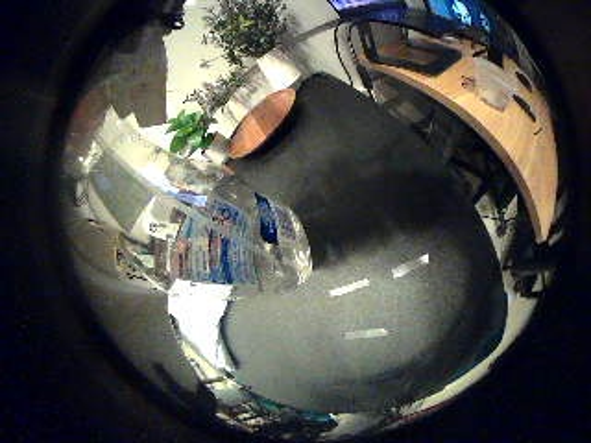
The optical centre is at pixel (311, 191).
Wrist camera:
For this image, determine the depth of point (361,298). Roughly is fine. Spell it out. One hundred twenty-four millimetres.
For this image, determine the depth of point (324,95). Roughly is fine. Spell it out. Three hundred twenty-five millimetres.
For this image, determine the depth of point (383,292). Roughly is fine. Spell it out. One hundred sixteen millimetres.
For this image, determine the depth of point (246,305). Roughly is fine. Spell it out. One hundred seventy-eight millimetres.
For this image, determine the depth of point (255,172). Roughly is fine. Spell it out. Three hundred fourteen millimetres.
